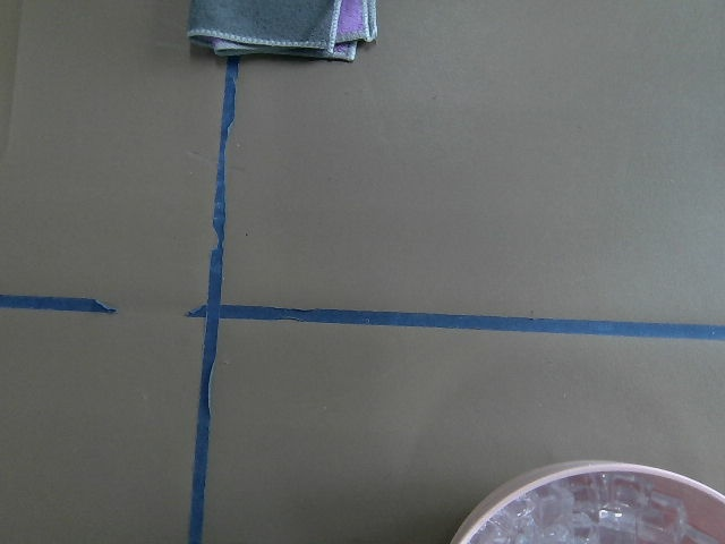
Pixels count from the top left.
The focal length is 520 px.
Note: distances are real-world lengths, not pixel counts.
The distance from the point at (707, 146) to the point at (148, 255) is 41.8 centimetres.
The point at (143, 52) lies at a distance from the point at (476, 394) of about 36.4 centimetres.
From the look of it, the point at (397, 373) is 37.5 centimetres from the camera.
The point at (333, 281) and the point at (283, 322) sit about 4.7 centimetres from each other.
